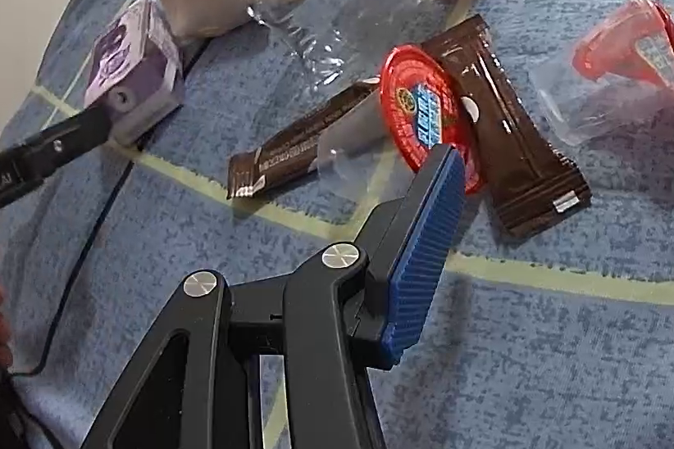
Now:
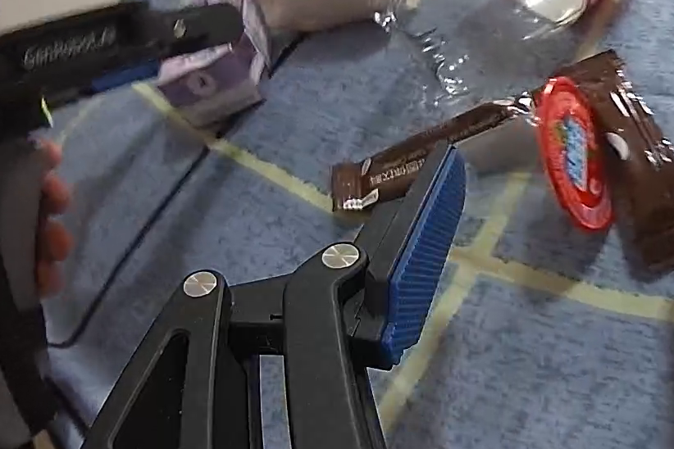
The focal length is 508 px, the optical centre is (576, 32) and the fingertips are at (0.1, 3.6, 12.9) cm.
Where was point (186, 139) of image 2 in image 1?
[114, 157]
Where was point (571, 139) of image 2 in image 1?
[421, 106]
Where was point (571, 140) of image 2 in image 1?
[421, 107]
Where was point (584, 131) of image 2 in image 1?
[438, 97]
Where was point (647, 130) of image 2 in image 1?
[500, 91]
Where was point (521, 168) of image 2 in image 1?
[388, 143]
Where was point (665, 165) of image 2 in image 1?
[516, 125]
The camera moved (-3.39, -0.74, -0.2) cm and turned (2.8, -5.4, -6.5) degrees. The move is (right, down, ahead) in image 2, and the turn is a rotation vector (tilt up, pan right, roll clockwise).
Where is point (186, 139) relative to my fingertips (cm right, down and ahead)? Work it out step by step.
Match in image 1: (114, 157)
Lens distortion: too large to triangulate
Depth by eye ≈ 19.9 cm
Right of the camera ≈ -20.1 cm
Down from the camera ≈ 5.5 cm
Offset = (right, down, depth) - fingertips = (-20.1, 5.5, 19.9) - (0.1, 3.6, 12.9) = (-20.2, 1.9, 7.0) cm
Between the fingers? no
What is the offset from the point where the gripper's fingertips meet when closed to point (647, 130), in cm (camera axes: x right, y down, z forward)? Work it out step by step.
Match in image 1: (500, 91)
Lens distortion: small
Corrected for the turn = (500, 91) rotated by (-2.8, 5.4, 6.5) degrees = (540, 109)
Shift in x = 540 - 647 = -107 px
Pixels from centre = 540 - 576 = -36 px
Depth = (focal length × move right - pixels from centre × move ahead) / shift = (508 × (-3.39) - (-36) × (-0.2)) / (-107) = (-1722.12 - 7.2) / (-107) = -1729.32 / (-107) = 16.2 cm
Right of the camera = (x - centre x) × depth / focal length = (647 - 576) × 16.2 / 508 = 2.3 cm
Down from the camera = (y - centre y) × depth / focal length = (130 - 32) × 16.2 / 508 = 3.1 cm
Offset = (right, down, depth) - fingertips = (2.3, 3.1, 16.2) - (0.1, 3.6, 12.9) = (2.2, -0.5, 3.3) cm
Between the fingers? no
